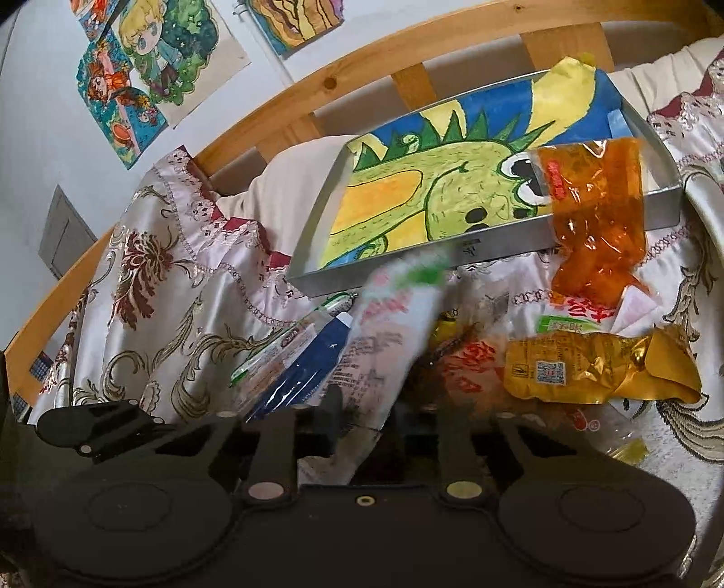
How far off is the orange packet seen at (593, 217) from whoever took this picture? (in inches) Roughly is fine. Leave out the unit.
6
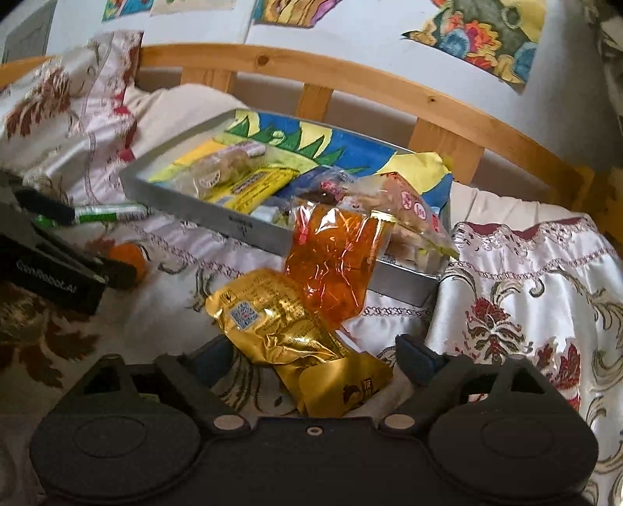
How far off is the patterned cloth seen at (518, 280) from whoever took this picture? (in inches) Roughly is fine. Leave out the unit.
9
